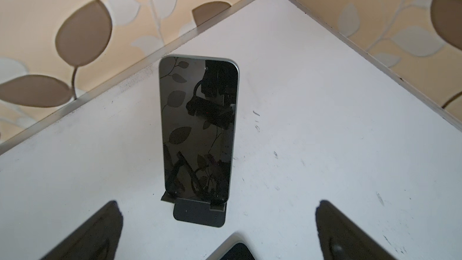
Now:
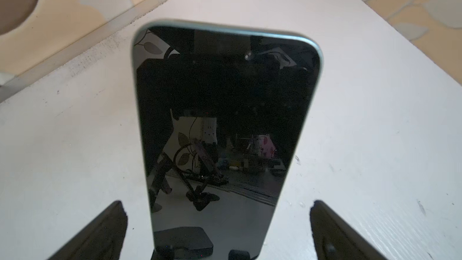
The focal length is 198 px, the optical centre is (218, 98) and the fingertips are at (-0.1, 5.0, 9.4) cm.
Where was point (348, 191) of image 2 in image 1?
[315, 181]
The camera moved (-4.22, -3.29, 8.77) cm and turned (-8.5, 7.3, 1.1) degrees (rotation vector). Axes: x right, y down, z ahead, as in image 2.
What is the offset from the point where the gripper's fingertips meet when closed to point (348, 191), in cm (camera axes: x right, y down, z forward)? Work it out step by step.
In image 1: (315, 181)
Lens distortion: small
Without the rotation = (315, 181) rotated by (8.5, -7.3, -1.1) degrees = (283, 144)
Disparity in x = 283 − 348 = -65 px
Pixels from centre = 283 − 218 = 65 px
Depth = (focal length × move right − pixels from centre × move ahead) ÷ disparity = (198 × (-4.22) − 65 × 8.77) ÷ (-65) = (-835.56 − 570.05) ÷ (-65) = -1405.61 ÷ (-65) = 21.6 cm
Right of the camera ≈ 14.0 cm
Down from the camera ≈ 9.6 cm
From the fingertips = (right, down, depth) − fingertips = (14.0, 9.6, 21.6) − (-0.1, 5.0, 9.4) = (14.1, 4.6, 12.2) cm
Is that point where the fingertips would close? no
